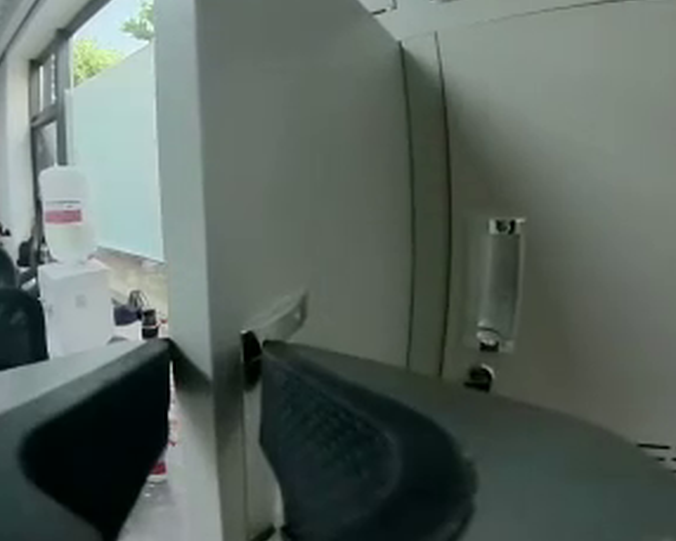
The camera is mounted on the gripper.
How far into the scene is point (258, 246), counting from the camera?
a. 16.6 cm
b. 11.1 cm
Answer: b
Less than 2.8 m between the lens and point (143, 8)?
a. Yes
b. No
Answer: a
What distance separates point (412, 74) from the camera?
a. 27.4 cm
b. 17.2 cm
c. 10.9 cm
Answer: a
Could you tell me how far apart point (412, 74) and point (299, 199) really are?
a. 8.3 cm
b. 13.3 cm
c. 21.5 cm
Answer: c
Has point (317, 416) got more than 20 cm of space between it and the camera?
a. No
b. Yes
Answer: a
